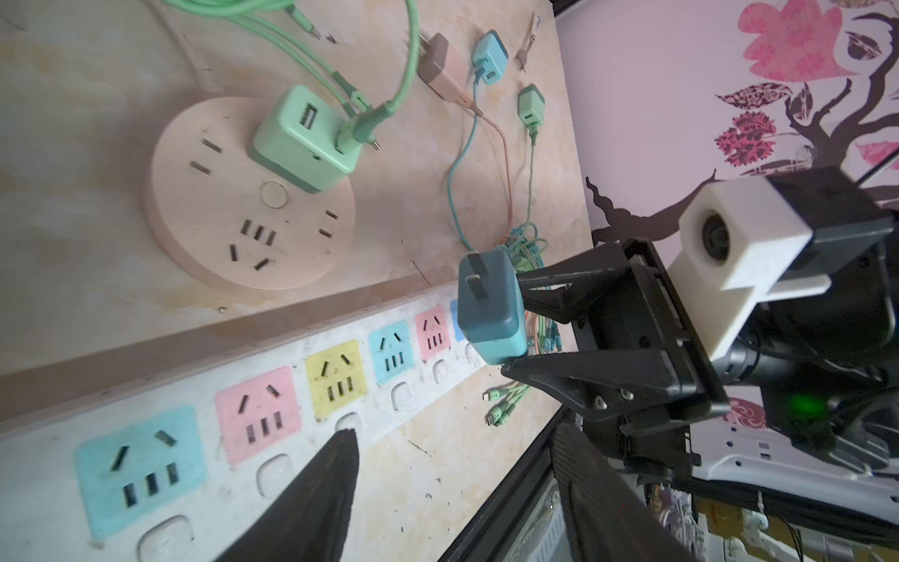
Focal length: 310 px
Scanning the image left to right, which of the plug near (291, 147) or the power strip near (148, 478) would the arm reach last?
the plug
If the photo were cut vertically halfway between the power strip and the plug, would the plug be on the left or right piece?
right
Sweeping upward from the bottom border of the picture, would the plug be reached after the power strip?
yes
